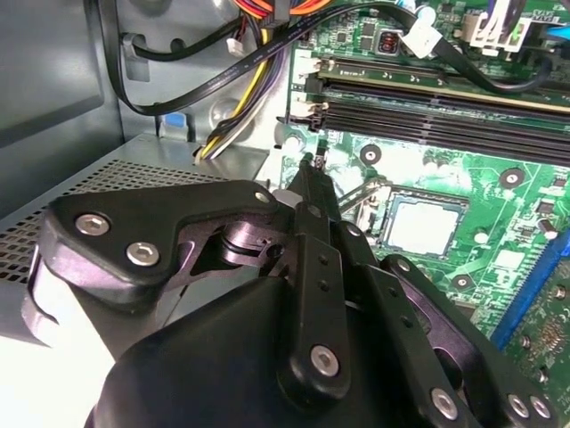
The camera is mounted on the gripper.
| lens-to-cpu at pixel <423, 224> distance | 0.204 m |
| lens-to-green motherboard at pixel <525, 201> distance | 0.191 m |
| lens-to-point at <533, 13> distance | 0.137 m |
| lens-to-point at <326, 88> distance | 0.177 m |
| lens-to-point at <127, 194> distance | 0.083 m |
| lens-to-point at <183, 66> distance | 0.201 m |
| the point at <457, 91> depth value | 0.137 m |
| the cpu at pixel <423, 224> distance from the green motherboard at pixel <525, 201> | 0.055 m |
